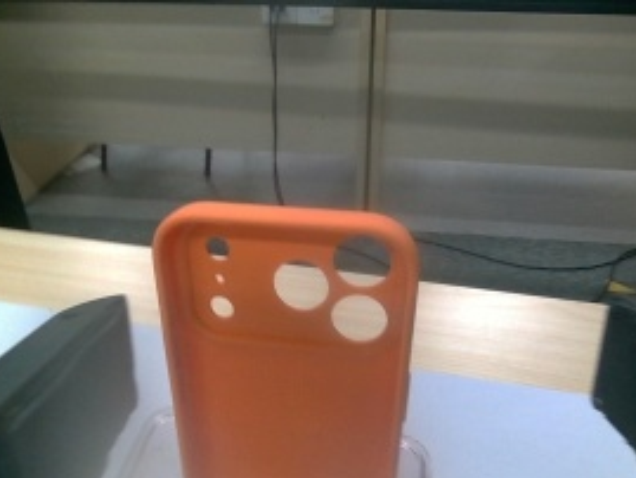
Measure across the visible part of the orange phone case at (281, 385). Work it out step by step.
True size: about 7.6 cm
Edges: (171, 385), (407, 385)
Size in pixels = 407 - 171 = 236 px
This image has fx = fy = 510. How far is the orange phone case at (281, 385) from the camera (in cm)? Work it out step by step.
Depth = focal length * true size / size in pixels = 510 * 7.6 / 236 = 16.4 cm
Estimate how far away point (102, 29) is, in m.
1.274
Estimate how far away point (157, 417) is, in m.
0.267
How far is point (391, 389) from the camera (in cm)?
15.8
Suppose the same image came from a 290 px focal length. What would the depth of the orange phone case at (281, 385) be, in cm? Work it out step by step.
Depth = focal length * true size / size in pixels = 290 * 7.6 / 236 = 9.3 cm
